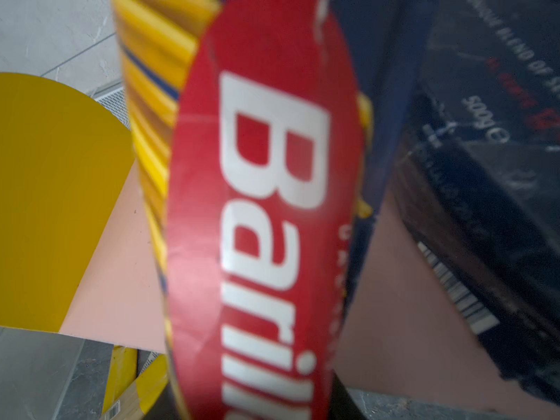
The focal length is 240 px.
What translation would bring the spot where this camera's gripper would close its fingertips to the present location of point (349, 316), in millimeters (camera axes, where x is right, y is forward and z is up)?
(45, 29, 0)

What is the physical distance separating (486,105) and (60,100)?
0.963 feet

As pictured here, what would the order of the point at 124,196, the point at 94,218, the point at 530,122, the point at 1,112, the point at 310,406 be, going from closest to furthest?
the point at 310,406, the point at 530,122, the point at 1,112, the point at 94,218, the point at 124,196

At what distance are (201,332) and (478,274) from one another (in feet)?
0.29

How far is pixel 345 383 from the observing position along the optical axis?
0.11 metres

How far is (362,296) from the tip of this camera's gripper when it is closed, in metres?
0.06

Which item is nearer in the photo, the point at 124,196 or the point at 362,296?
the point at 362,296

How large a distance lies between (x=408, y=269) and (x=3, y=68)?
24.38 inches

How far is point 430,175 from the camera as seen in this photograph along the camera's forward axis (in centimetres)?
8.0

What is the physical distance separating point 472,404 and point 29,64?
60.5 centimetres

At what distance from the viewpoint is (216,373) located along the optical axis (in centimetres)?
5.0

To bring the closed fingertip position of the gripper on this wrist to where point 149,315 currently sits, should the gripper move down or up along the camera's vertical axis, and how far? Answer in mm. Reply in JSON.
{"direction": "down", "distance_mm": 20}

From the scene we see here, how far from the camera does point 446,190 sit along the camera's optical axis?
0.08 meters

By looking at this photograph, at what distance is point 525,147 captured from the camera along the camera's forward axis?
73mm

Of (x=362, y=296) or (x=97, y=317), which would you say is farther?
(x=97, y=317)

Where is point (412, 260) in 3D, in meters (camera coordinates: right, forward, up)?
(0.066, 0.125, -0.024)

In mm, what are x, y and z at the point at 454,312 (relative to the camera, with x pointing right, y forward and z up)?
(75, 111, -42)

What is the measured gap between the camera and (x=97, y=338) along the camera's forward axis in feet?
0.54

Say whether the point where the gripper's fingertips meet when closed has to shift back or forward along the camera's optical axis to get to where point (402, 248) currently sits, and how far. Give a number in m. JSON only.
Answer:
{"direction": "forward", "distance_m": 0.036}

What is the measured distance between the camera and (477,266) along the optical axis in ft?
0.27

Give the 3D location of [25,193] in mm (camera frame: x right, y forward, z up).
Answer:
(-200, 165, 13)

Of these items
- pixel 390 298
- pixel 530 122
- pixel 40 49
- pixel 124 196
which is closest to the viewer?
pixel 530 122

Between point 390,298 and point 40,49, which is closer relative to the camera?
point 390,298

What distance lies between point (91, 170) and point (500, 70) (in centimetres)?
29.1

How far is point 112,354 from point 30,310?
57.5 cm

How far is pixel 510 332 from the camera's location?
0.284 ft

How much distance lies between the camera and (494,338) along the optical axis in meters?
0.09
